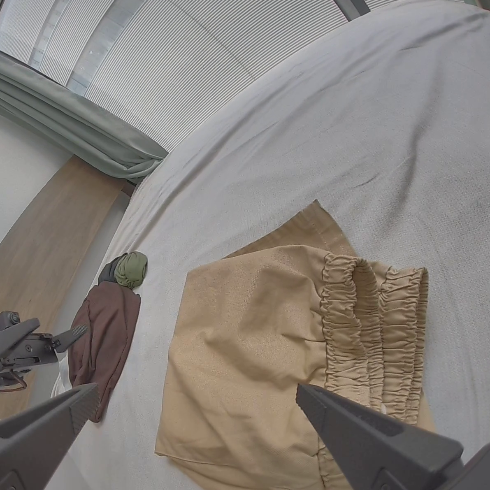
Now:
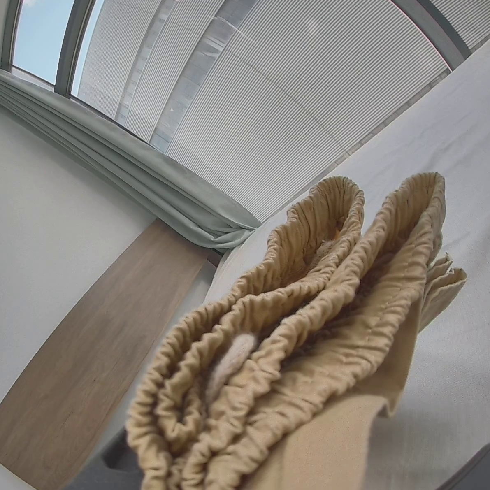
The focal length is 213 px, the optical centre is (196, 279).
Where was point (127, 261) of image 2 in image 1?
[47, 195]
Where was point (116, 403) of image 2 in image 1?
[53, 317]
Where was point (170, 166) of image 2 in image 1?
[84, 105]
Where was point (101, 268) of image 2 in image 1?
[24, 204]
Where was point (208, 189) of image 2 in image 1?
[119, 124]
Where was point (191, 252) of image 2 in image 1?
[107, 184]
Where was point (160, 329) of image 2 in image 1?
[83, 250]
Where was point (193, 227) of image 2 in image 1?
[107, 159]
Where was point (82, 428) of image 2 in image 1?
hidden
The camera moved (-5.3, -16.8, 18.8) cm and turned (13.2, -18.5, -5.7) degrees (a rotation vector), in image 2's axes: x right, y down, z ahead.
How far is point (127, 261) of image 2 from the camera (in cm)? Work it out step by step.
Match in image 1: (47, 195)
Lens distortion: too large to triangulate
Estimated depth ≈ 106.1 cm
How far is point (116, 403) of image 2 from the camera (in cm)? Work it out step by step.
Match in image 1: (53, 317)
Lens distortion: too large to triangulate
Estimated depth ≈ 75.2 cm
